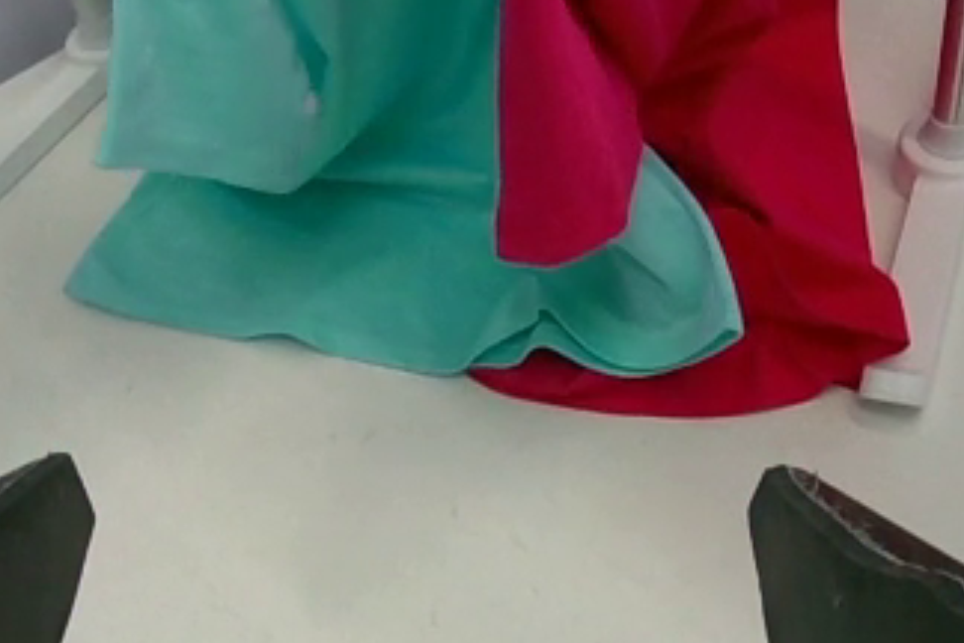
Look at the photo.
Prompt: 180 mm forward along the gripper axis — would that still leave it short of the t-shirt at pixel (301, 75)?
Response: yes

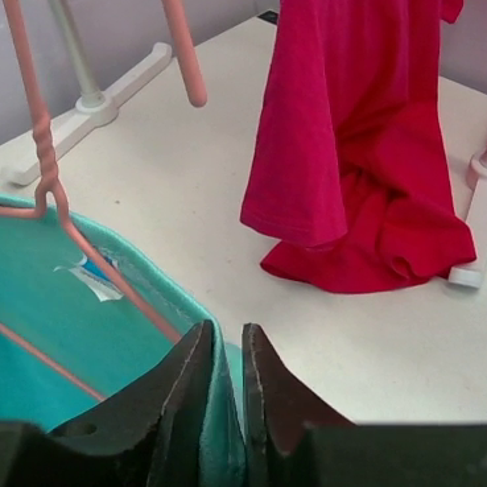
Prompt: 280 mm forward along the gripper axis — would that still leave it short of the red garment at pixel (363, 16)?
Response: yes

